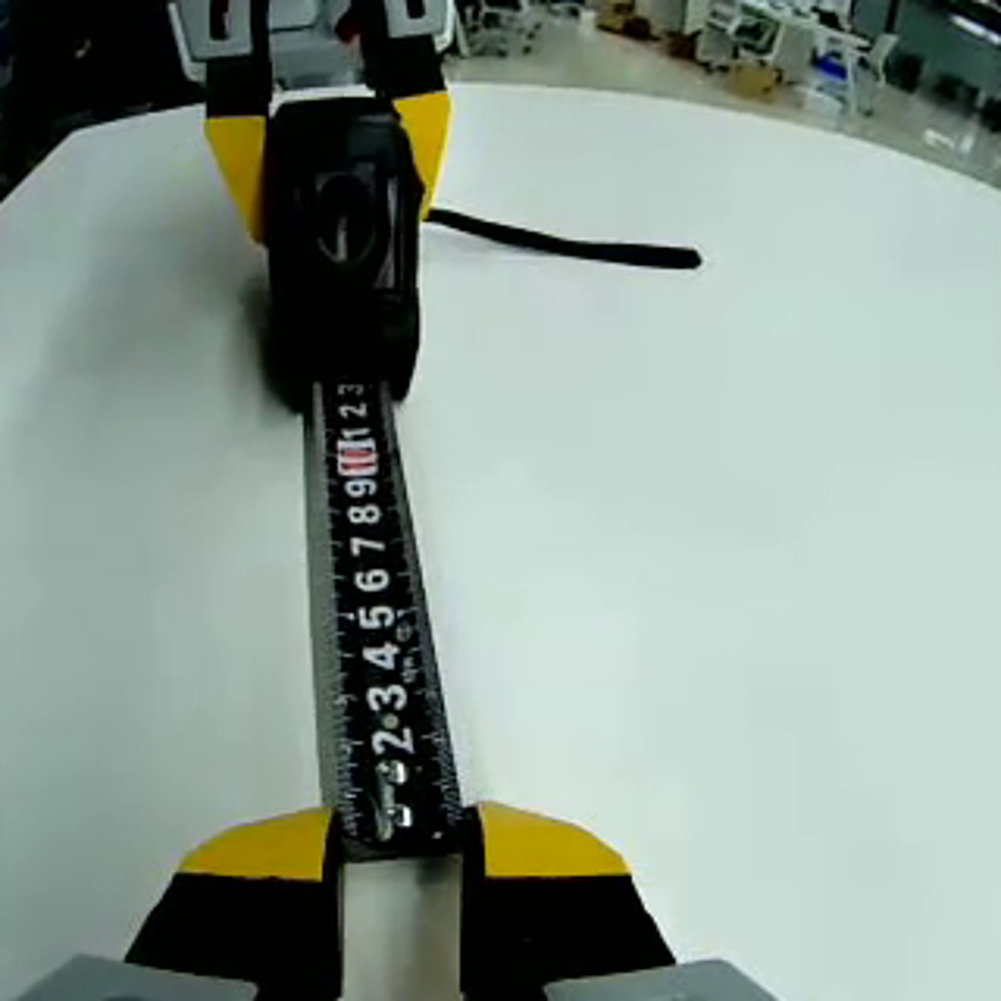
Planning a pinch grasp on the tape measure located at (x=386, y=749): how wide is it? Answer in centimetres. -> 2.6 centimetres
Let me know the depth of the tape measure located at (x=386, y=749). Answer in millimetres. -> 126 millimetres
